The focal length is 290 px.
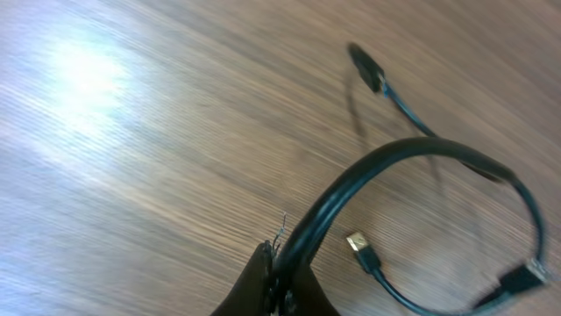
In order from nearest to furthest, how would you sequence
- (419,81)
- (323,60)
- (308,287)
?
1. (308,287)
2. (323,60)
3. (419,81)

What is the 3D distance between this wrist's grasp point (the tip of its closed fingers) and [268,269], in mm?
20

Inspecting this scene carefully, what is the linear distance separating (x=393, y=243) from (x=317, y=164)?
9.8 centimetres

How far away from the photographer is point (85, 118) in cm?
19.6

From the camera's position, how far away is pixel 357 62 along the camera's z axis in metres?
0.25

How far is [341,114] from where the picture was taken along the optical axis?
0.24m

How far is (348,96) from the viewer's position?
0.25m

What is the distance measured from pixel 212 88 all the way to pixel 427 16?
0.22 m

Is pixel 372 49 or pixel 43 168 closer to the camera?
pixel 43 168

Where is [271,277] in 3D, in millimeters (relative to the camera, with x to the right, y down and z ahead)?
(-3, 31, 74)

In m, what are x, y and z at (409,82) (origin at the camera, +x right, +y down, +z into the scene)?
(0.120, -0.071, 0.263)

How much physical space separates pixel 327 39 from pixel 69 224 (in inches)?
9.49

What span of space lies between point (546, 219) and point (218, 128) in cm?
34.5

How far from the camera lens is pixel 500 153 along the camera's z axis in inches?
11.19

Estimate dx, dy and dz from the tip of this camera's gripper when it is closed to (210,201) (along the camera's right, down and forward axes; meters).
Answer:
(-0.052, -0.002, 0.118)

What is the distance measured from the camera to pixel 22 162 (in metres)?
0.19

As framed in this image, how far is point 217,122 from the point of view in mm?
218

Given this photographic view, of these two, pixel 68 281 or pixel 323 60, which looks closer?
pixel 68 281

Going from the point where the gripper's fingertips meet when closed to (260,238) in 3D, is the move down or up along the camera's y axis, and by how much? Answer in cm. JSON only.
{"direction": "down", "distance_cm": 2.8}

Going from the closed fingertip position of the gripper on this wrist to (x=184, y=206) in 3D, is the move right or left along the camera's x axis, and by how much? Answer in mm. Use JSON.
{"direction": "left", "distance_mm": 70}

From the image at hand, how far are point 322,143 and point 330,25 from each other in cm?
10.5

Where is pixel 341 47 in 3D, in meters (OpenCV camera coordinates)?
(0.053, -0.097, 0.248)

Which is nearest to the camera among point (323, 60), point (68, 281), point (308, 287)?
point (308, 287)

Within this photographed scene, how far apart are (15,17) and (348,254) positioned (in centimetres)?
29.7

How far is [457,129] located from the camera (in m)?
0.27

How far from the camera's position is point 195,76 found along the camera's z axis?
21.7 cm

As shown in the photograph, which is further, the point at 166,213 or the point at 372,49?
the point at 372,49
